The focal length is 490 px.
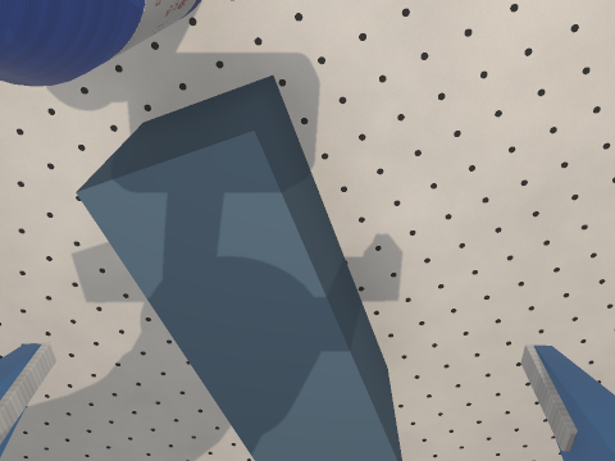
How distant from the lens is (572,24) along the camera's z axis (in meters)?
0.200

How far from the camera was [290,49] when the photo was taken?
20.7 centimetres

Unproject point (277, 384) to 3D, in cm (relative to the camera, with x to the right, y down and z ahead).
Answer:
(-1.3, 6.5, 20.7)

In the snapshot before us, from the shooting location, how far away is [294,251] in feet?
0.568

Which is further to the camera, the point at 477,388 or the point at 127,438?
the point at 127,438

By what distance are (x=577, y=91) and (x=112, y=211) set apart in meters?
0.196

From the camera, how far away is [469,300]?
0.894 feet

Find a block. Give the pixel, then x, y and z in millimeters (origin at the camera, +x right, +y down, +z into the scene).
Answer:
(250,275), at (-20, 16, 179)

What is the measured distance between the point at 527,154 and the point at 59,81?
0.196 m

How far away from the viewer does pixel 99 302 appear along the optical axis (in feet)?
0.914

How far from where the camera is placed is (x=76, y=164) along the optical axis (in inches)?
9.30

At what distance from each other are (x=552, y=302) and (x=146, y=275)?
217 millimetres

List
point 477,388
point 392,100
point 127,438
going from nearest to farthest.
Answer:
point 392,100 → point 477,388 → point 127,438

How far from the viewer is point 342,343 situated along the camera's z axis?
19.5cm

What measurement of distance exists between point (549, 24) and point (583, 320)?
0.167m

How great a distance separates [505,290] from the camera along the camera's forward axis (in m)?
0.268

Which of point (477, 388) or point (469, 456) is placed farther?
point (469, 456)

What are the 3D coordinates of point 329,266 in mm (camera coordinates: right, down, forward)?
(10, 15, 209)
